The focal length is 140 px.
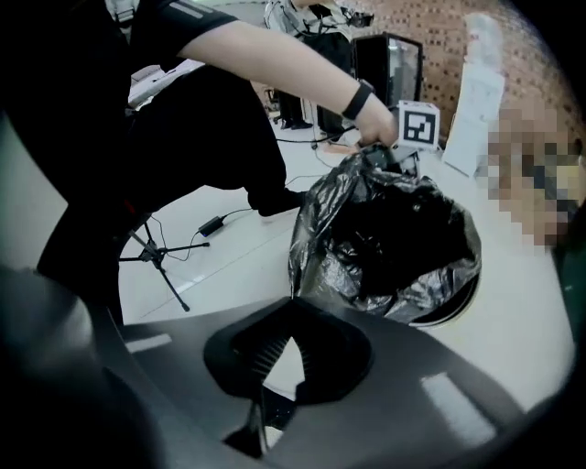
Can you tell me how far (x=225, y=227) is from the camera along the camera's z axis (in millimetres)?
632

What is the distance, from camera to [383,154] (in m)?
0.208

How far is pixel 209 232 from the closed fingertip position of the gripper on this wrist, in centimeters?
64.2

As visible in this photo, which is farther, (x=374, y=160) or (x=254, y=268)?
(x=254, y=268)

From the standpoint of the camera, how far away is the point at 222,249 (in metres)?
0.555

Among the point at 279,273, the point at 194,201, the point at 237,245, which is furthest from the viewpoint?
the point at 194,201

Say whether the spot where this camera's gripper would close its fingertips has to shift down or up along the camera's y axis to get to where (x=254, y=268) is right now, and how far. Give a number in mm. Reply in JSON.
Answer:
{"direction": "down", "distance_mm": 90}

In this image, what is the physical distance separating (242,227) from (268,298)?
34.6 cm

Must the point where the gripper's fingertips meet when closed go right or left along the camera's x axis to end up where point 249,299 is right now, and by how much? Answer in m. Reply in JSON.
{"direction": "left", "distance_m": 0.136}

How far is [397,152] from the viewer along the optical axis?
7.10 inches

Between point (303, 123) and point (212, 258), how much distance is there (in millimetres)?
2019

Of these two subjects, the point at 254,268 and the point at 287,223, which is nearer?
the point at 254,268

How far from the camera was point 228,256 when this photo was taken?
1.738 ft

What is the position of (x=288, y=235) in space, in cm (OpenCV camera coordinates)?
(-1.7, 2.6, 55.3)

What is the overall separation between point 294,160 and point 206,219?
0.754 m

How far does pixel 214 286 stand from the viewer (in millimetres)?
454

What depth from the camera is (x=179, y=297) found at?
401 mm

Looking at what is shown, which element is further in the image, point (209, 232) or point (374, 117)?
point (209, 232)

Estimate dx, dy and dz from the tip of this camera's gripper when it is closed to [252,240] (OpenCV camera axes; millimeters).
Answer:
(-164, -6, 456)

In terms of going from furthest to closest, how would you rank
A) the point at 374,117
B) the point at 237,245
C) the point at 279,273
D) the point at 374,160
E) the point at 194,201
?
the point at 194,201
the point at 237,245
the point at 279,273
the point at 374,160
the point at 374,117

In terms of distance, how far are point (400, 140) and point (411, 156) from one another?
38 mm

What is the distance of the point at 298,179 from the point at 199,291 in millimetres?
784

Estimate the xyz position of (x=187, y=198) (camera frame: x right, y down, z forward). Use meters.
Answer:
(-0.816, -0.238, 0.899)

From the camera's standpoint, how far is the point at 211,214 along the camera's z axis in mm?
713

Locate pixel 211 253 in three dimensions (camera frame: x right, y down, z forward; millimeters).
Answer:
(-356, 105, 551)

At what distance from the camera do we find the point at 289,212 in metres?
0.632

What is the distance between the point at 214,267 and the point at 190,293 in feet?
0.474
